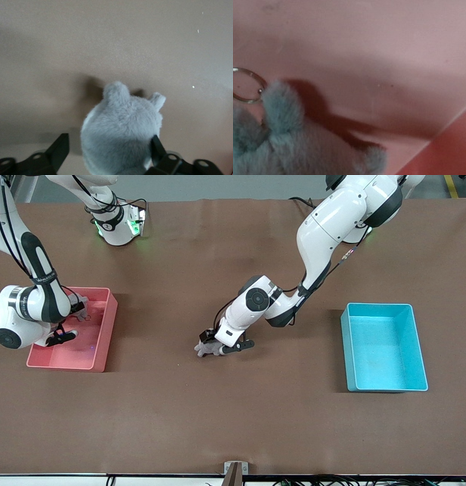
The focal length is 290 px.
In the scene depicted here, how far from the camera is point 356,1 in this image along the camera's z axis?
0.381 feet

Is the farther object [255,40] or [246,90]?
[246,90]

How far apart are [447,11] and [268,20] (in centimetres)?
7.3

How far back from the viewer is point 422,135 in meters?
0.175

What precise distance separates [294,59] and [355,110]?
46 millimetres

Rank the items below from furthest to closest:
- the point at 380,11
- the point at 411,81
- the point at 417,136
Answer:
the point at 417,136, the point at 411,81, the point at 380,11

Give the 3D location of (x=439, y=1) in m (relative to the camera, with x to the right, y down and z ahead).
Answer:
(0.034, -0.032, 0.115)

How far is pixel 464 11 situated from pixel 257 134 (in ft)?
0.343

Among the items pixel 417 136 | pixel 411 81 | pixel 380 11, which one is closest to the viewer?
pixel 380 11

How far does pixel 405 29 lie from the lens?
4.90 inches

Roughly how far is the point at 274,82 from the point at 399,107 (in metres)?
0.067

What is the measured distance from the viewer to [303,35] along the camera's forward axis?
5.07 inches

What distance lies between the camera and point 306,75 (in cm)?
14.6

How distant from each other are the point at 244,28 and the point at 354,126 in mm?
83

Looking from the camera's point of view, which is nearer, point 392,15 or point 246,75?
point 392,15

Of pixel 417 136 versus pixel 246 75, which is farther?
pixel 417 136

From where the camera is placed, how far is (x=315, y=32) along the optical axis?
0.418 feet

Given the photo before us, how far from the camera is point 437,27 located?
0.123 m

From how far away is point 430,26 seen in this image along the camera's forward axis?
4.84 inches

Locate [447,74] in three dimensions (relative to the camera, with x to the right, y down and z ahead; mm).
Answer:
(44, -6, 140)

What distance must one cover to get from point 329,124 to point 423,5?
87 millimetres

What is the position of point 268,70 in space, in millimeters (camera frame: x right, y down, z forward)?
(-41, -8, 145)

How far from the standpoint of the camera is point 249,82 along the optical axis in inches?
5.97
